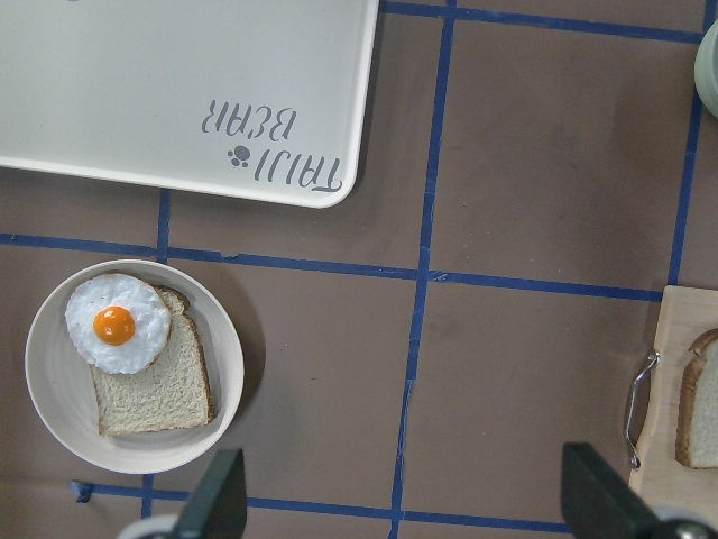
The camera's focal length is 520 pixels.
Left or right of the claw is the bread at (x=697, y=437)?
I'd say right.
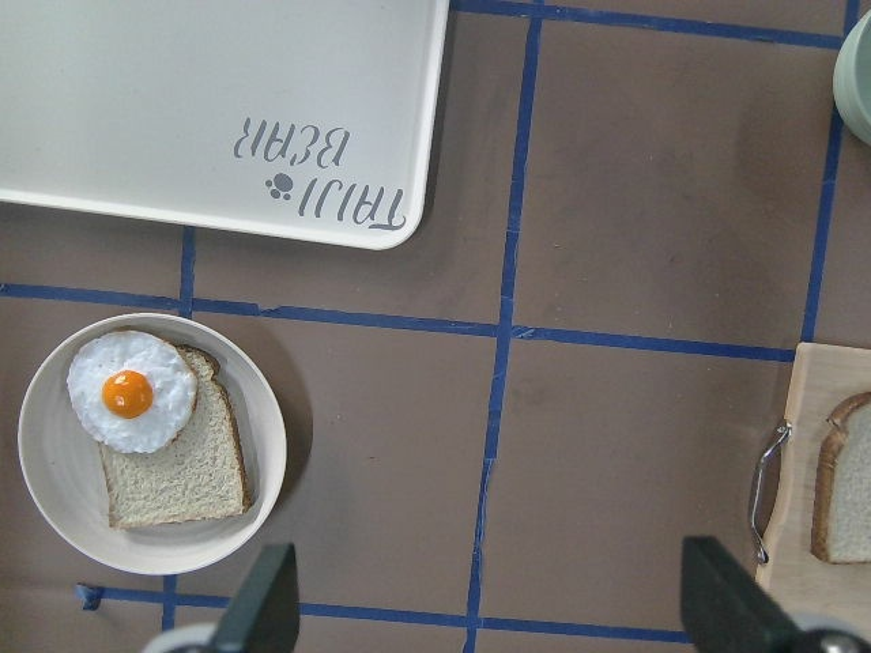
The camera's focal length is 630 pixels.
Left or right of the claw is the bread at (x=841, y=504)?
I'd say right.
